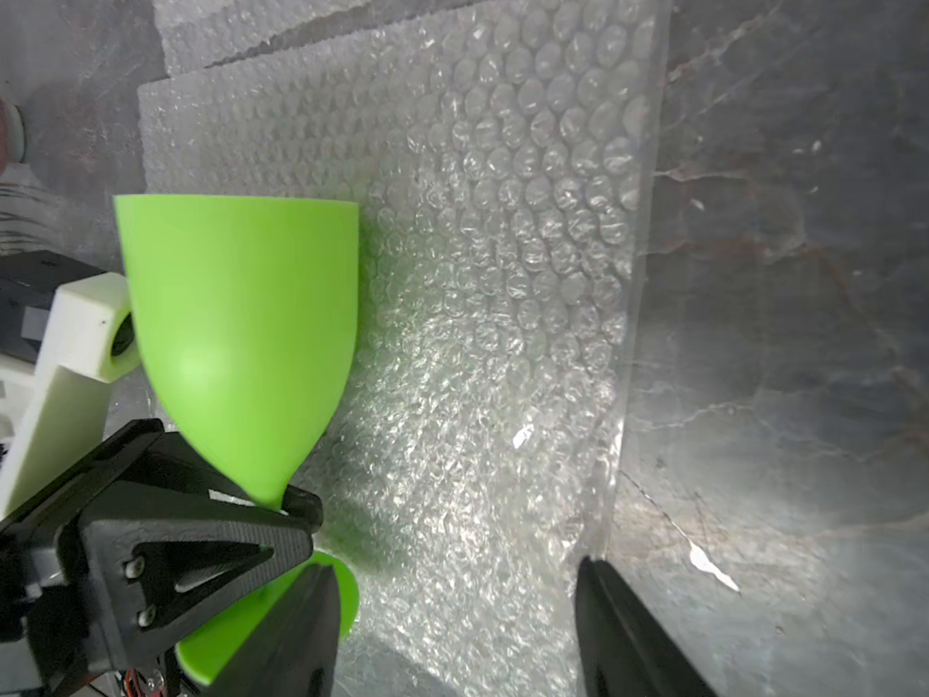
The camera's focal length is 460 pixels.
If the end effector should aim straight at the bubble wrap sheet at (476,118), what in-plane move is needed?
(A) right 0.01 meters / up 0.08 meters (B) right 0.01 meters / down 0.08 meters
(A) right 0.01 meters / up 0.08 meters
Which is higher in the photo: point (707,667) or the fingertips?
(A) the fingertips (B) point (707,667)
(A) the fingertips
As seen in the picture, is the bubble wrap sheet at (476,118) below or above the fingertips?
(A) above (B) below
(A) above
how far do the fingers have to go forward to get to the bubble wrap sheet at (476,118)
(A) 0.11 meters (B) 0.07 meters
(A) 0.11 meters
